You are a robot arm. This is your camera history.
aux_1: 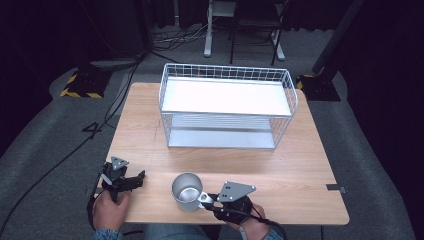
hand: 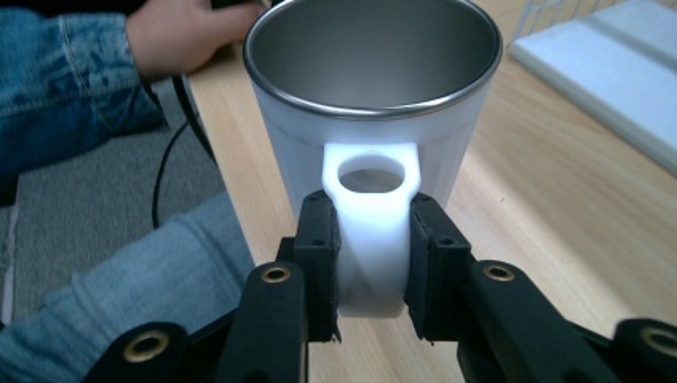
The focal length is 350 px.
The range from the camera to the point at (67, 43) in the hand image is 24.2 centimeters.
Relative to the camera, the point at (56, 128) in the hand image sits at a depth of 25.2 centimeters.
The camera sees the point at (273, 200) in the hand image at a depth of 21.7 centimeters.
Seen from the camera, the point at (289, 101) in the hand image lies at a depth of 9.2 centimeters.
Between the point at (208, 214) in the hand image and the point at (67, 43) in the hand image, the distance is 15.5 centimeters.
